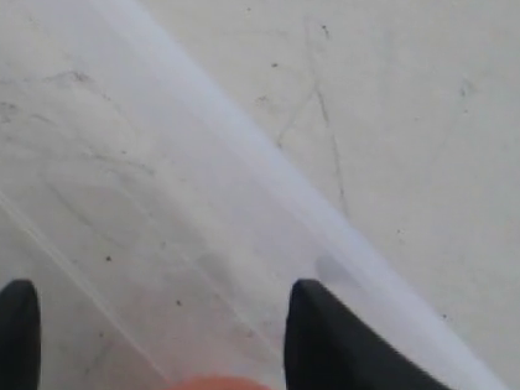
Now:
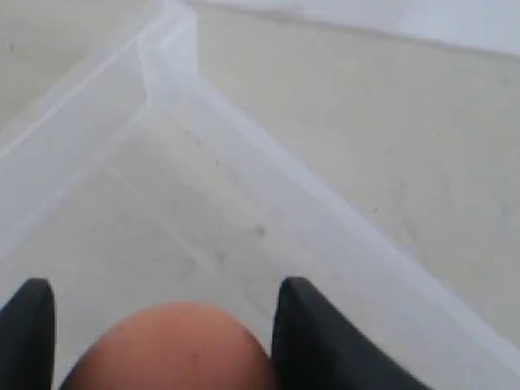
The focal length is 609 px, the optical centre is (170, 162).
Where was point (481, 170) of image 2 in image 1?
[428, 17]
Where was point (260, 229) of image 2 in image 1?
[69, 70]
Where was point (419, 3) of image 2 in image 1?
out of view
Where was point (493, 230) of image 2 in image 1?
[425, 114]
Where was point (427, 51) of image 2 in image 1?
out of view
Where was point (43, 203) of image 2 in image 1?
out of view
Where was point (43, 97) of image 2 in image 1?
out of view
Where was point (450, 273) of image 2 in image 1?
[350, 172]
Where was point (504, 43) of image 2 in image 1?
out of view
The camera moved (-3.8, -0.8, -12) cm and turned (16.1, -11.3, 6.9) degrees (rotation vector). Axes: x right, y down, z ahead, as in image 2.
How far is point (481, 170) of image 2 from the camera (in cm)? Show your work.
In image 1: (428, 17)
Lens distortion: small
Without the rotation = (428, 17) rotated by (-16.1, 11.3, -6.9) degrees = (561, 145)
Parallax in x = 561 - 481 = 80 px
Pixels from centre = 561 - 170 = 391 px
Depth = (focal length × move right - pixels from centre × move ahead) / parallax = (609 × (-3.8) - 391 × (-12)) / 80 = (-2314.2 - (-4692)) / 80 = 2377.8 / 80 = 29.7 cm
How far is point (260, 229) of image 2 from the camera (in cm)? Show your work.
In image 1: (69, 70)
Lens distortion: small
Without the rotation = (69, 70) rotated by (-16.1, 11.3, -6.9) degrees = (191, 248)
Parallax in x = 191 - 260 = -69 px
Pixels from centre = 191 - 170 = 21 px
Depth = (focal length × move right - pixels from centre × move ahead) / parallax = (609 × (-3.8) - 21 × (-12)) / (-69) = (-2314.2 - (-252)) / (-69) = -2062.2 / (-69) = 29.9 cm
